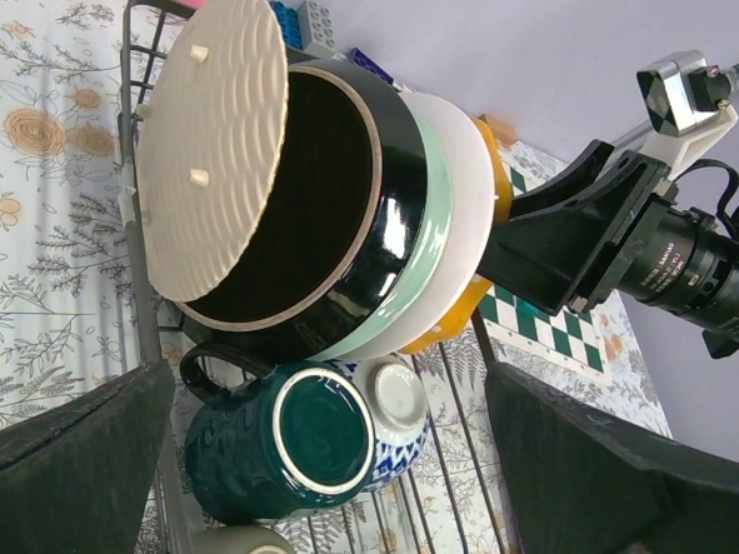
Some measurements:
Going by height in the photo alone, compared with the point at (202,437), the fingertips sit higher.
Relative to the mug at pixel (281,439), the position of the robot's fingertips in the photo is higher.
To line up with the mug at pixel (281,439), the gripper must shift left.
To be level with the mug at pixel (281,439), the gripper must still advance 1.7 in.
